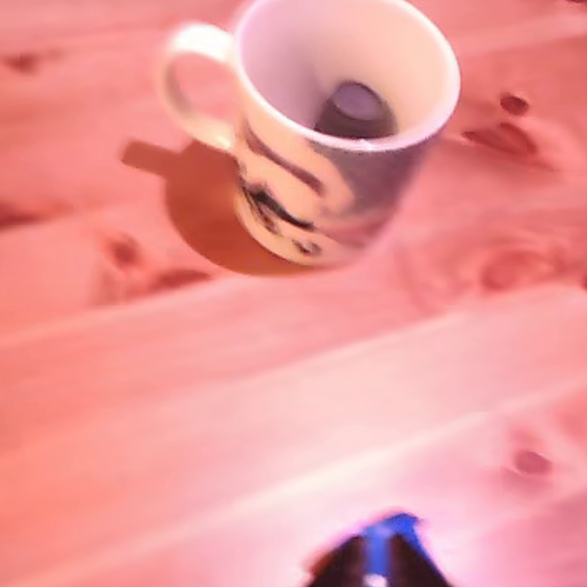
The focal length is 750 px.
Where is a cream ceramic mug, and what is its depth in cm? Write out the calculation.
Location: (316, 197)
Edges: (237, 161), (437, 30)
Size in pixels = √((437 − 237)² + (161 − 30)²) = 239 px
Physical size ≈ 9.0 cm
Distance from the camera = focal length × physical size ÷ size in pixels = 750 × 9.0 ÷ 239 = 28.2 cm
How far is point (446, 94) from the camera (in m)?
0.27
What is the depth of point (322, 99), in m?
0.33
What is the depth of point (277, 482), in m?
0.28
